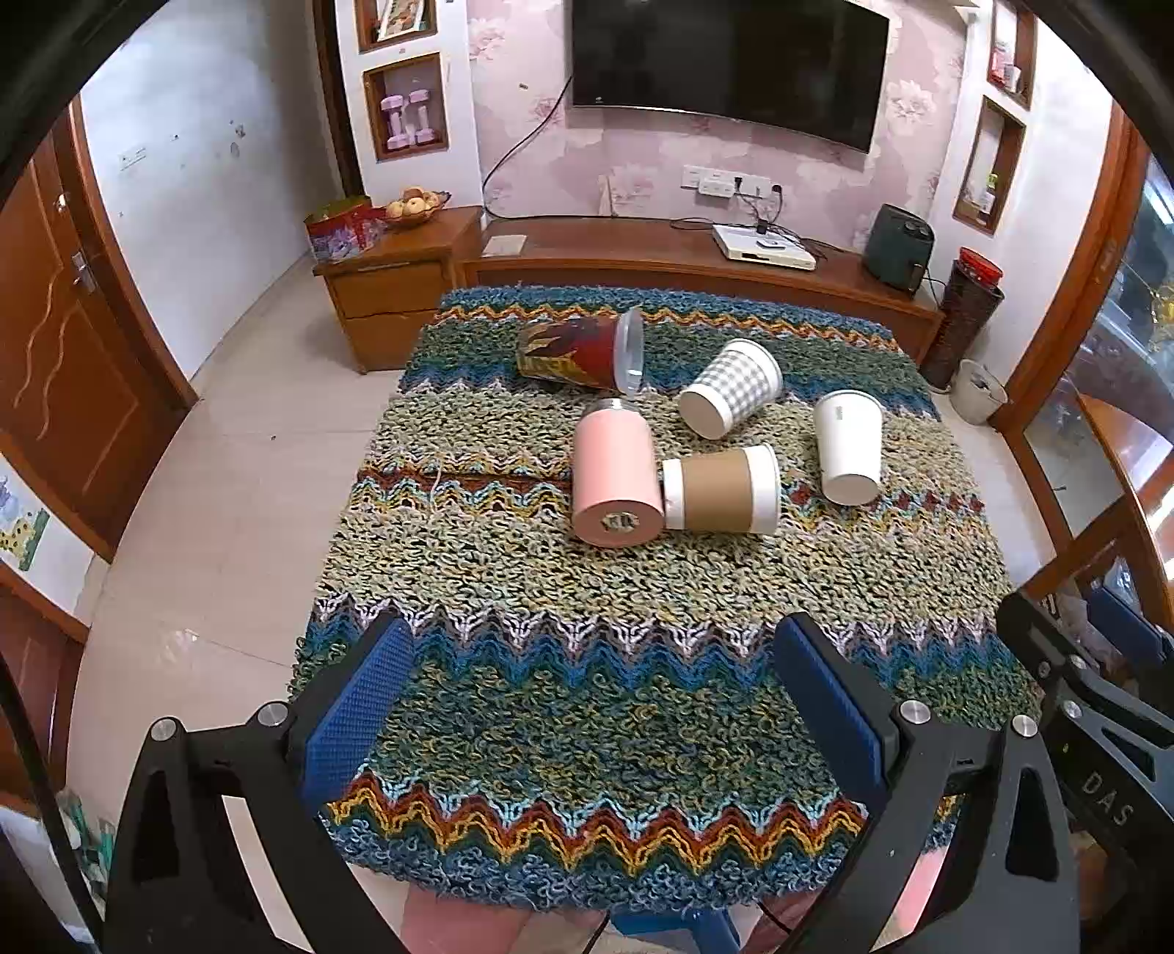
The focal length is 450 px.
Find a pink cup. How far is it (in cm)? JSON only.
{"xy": [615, 478], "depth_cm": 30.6}
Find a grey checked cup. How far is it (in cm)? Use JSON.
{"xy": [731, 387], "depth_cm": 37.0}
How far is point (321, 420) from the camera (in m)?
1.358
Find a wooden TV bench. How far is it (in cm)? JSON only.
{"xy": [661, 257], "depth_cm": 124.8}
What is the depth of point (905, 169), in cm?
109.0
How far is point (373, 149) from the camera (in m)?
1.112
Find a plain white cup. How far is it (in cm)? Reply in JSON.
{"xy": [848, 446], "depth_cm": 33.5}
